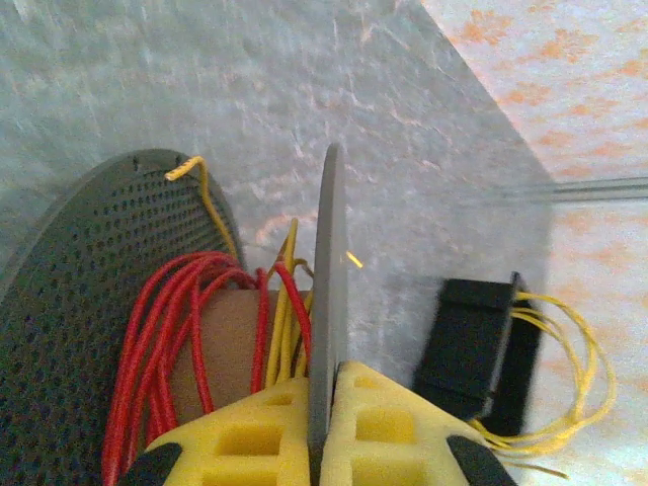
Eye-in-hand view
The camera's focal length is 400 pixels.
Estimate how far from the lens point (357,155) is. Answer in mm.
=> 335 millimeters
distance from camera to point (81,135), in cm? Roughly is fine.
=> 19 centimeters
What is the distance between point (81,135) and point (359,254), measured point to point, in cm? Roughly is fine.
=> 22 centimeters
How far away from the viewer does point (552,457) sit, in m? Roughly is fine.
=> 0.72 meters
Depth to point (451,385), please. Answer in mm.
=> 378 millimeters
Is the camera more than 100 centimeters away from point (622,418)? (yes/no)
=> no
